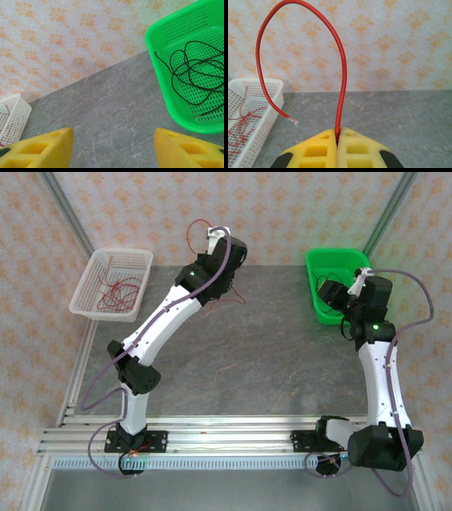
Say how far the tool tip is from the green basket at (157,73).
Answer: 28.8 centimetres.
